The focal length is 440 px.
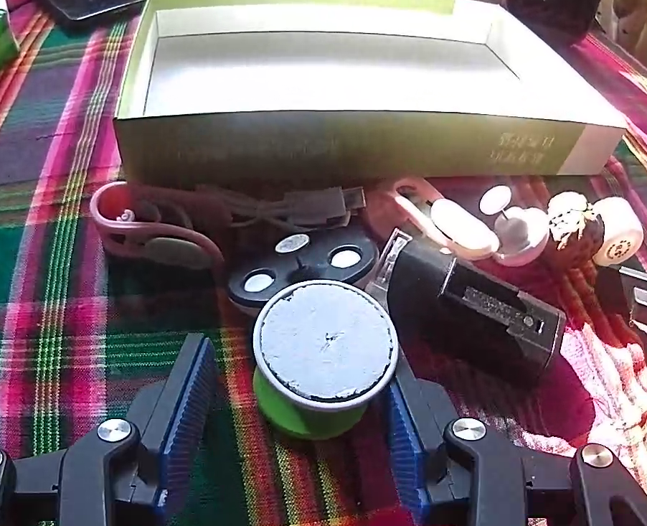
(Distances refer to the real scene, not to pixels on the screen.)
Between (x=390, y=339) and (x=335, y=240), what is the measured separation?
1.80 inches

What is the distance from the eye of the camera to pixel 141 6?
0.266 meters

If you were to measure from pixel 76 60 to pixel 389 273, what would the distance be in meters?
0.232

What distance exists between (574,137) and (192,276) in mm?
183

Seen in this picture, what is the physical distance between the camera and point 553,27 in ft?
1.052

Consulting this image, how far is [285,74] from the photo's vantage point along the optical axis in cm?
22.5

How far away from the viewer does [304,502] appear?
0.351 ft

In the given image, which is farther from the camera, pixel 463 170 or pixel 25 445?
pixel 463 170

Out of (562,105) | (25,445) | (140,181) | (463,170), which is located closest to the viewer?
(25,445)

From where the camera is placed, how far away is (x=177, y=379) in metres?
0.094

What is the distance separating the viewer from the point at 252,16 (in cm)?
24.4

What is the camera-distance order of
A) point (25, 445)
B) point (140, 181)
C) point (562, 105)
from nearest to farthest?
point (25, 445), point (140, 181), point (562, 105)

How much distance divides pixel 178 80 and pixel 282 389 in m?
0.183

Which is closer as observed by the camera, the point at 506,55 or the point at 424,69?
the point at 424,69

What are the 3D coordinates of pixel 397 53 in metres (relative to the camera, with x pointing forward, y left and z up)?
(0.259, -0.049, 0.133)

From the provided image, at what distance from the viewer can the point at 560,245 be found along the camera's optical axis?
151mm

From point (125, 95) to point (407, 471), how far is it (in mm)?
152

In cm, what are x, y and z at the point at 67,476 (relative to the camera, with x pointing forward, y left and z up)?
(6.1, 4.3, -3.8)

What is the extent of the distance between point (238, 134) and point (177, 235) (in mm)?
42

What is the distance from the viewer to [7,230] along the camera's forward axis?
0.143 metres

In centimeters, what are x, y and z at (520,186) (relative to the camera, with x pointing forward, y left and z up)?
(19.7, -9.6, 3.5)

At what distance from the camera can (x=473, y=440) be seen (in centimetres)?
7.7

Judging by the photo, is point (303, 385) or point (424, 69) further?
point (424, 69)
